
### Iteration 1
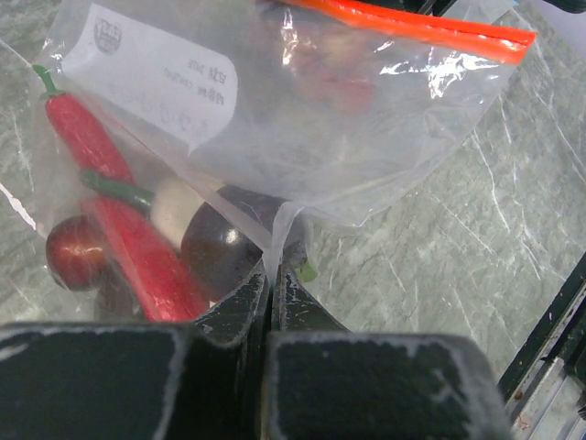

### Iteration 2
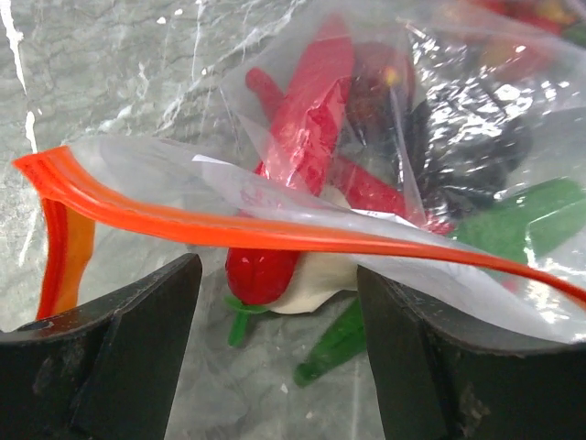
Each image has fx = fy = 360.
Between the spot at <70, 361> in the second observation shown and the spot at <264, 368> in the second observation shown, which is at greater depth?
the spot at <264, 368> in the second observation shown
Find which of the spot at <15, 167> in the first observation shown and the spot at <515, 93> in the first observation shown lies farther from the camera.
the spot at <515, 93> in the first observation shown

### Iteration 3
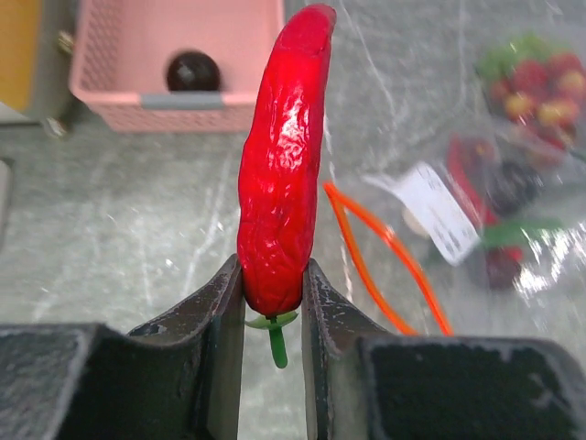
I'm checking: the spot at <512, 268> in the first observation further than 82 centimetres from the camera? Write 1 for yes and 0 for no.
0

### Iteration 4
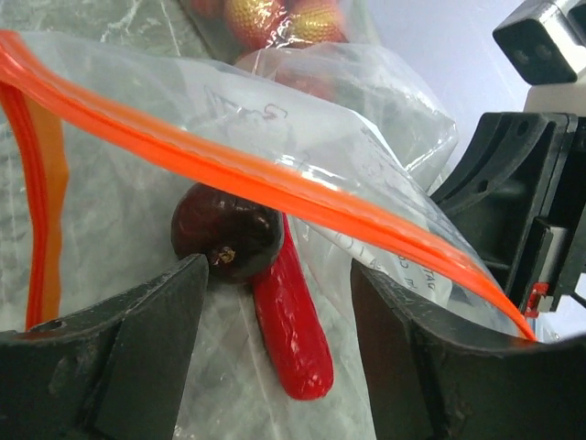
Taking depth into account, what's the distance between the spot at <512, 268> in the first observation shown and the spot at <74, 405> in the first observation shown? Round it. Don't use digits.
forty-one centimetres

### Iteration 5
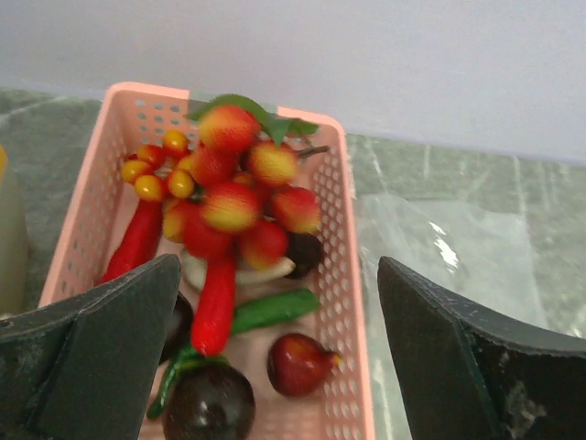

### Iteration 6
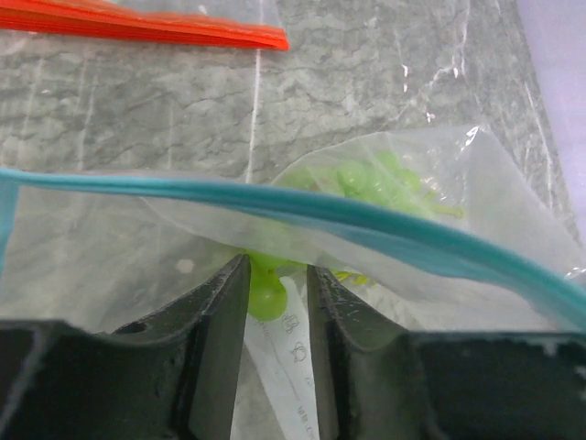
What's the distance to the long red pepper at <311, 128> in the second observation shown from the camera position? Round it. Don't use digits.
fourteen centimetres
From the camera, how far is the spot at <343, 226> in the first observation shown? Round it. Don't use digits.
thirty-two centimetres
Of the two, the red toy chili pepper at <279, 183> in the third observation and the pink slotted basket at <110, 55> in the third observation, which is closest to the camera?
the red toy chili pepper
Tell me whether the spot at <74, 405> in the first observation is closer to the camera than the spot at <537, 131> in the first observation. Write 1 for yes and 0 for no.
1
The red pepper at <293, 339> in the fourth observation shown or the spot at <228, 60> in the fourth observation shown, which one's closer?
the red pepper at <293, 339> in the fourth observation shown
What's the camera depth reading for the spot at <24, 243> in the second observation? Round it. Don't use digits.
fifteen centimetres
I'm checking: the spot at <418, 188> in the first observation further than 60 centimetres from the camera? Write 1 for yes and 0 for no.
0
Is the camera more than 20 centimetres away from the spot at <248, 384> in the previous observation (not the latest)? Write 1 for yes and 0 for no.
1
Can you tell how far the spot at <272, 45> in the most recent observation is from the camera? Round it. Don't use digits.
twenty centimetres
